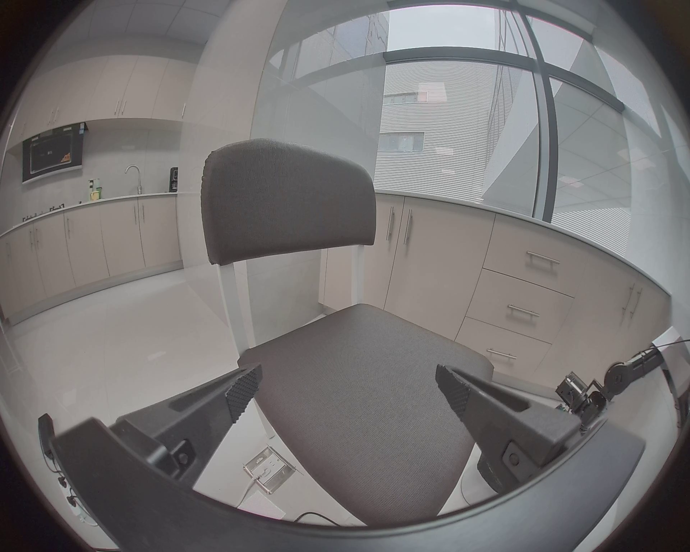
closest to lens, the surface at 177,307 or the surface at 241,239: the surface at 241,239
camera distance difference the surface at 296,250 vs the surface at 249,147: 117 mm
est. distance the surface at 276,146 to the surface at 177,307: 1503 mm
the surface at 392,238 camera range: 816 mm
